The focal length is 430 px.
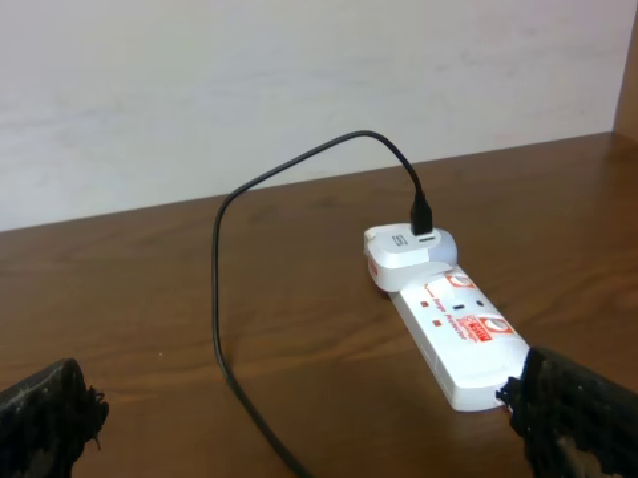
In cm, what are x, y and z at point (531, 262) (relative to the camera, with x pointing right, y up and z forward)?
(19.8, -2.2, 41.6)

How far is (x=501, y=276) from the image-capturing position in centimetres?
39.9

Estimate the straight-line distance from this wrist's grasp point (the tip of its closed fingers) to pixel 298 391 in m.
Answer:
0.224

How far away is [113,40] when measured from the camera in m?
0.490

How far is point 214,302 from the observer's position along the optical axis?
14.83 inches

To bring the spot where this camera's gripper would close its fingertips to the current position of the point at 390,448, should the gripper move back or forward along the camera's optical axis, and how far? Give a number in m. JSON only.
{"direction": "forward", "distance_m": 0.170}

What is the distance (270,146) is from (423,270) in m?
0.319

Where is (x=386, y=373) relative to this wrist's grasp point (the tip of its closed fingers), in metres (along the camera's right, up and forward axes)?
(0.054, -0.063, 0.219)

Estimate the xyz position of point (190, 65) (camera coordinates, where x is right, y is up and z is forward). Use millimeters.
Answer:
(-158, 213, 519)

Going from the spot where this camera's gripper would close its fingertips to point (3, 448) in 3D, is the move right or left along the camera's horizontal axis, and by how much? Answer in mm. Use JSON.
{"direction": "left", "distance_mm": 44}

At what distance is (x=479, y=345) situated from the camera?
0.969 feet

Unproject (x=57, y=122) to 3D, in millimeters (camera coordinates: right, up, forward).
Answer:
(-330, 147, 521)

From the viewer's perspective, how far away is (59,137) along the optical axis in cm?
53.0

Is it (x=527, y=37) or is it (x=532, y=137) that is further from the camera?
(x=532, y=137)

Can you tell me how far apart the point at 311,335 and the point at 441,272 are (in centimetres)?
11.7

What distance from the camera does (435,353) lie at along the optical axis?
301 millimetres

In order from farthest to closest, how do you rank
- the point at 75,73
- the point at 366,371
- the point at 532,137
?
the point at 532,137
the point at 75,73
the point at 366,371

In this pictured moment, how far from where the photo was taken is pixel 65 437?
8.2 centimetres

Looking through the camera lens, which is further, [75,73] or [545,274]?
[75,73]

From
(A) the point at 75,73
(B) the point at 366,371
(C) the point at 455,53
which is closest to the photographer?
(B) the point at 366,371

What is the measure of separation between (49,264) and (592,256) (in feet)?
1.894

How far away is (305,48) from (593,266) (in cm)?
39.5

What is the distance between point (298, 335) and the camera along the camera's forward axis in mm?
355

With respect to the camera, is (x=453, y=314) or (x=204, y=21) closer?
(x=453, y=314)

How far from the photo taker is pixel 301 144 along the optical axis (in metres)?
0.594

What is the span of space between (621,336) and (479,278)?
0.367 ft

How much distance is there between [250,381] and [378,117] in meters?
0.411
